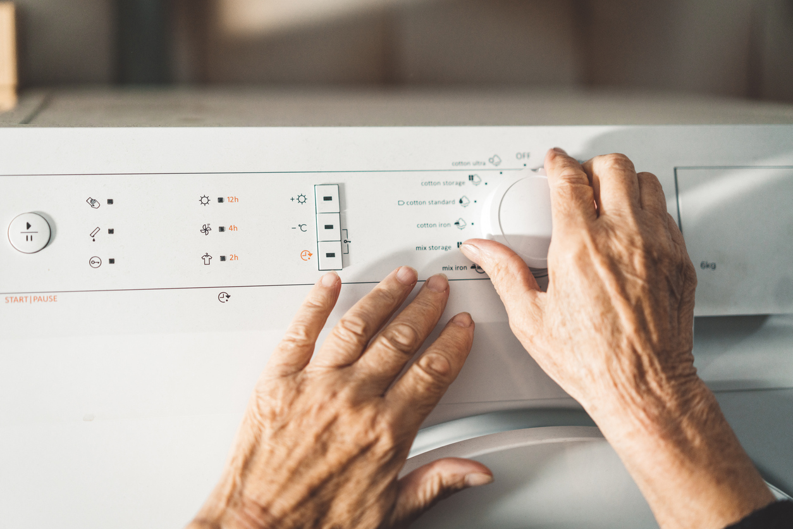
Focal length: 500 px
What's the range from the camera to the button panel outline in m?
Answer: around 0.292 m
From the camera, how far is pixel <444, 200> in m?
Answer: around 0.300 m
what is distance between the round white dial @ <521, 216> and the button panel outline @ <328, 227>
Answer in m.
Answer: around 0.113 m
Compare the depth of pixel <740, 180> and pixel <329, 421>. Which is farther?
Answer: pixel <740, 180>
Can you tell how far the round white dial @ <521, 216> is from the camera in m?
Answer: around 0.292 m
